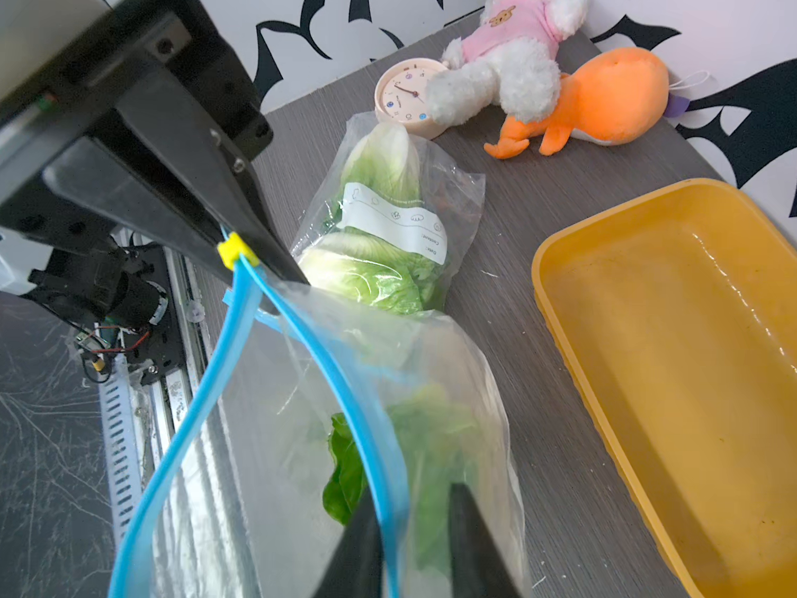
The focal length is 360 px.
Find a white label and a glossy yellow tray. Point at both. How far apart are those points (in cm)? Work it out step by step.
White label: at (411, 229), depth ≈ 38.6 cm
Glossy yellow tray: at (782, 454), depth ≈ 34.5 cm
Difference in the image plane ≈ 41.9 cm
Depth difference = 38.6 − 34.5 = 4.1 cm
Distance = √(difference in the image plane² + depth difference²) = √(41.9² + 4.1²) = 42.1 cm
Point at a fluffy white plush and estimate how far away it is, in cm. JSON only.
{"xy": [510, 78], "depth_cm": 42.6}
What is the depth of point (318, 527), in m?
0.385
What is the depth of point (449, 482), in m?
0.097
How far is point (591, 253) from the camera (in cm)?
43.1
